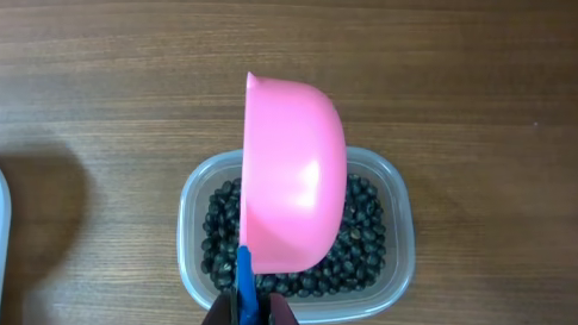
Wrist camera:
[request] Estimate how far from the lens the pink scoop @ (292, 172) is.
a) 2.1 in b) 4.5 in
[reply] b
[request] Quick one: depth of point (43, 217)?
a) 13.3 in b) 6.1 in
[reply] a
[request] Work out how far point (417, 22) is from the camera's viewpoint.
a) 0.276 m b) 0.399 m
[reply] b
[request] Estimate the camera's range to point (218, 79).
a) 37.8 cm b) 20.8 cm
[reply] a
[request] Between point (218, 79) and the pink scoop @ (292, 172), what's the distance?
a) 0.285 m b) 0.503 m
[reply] a
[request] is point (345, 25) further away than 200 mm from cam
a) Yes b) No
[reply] a
